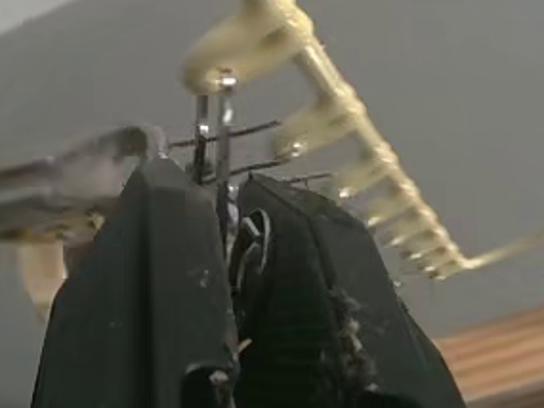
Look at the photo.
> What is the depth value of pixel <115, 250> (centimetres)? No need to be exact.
about 7 cm
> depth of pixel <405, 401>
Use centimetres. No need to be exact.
about 7 cm
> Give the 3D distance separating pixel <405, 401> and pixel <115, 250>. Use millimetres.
about 30 mm
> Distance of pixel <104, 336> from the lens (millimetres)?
about 64 mm
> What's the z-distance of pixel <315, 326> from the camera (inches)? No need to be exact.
about 3 in
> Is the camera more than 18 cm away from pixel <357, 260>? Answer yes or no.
no
